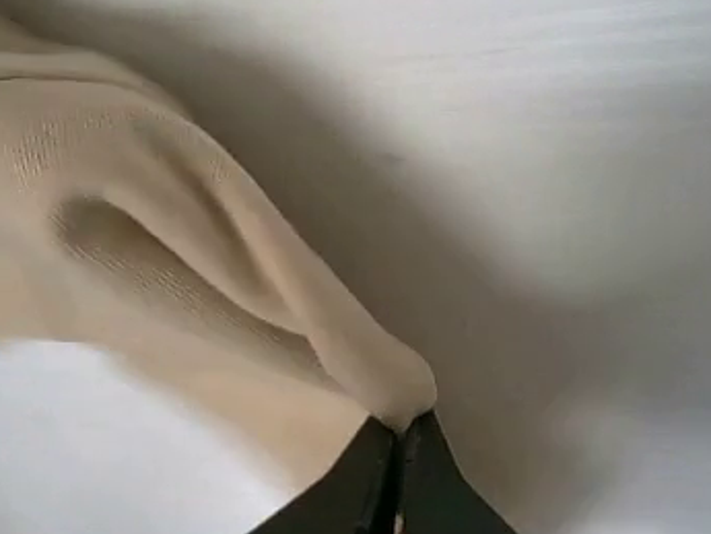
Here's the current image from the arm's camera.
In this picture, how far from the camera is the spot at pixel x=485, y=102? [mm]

151 mm

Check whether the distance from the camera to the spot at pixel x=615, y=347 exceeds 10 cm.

yes

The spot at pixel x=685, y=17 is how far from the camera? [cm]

12.4 cm

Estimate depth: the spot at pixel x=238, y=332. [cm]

17.2 cm

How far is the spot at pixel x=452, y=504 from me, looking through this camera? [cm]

9.4 cm

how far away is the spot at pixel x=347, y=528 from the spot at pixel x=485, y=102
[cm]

9.1 cm

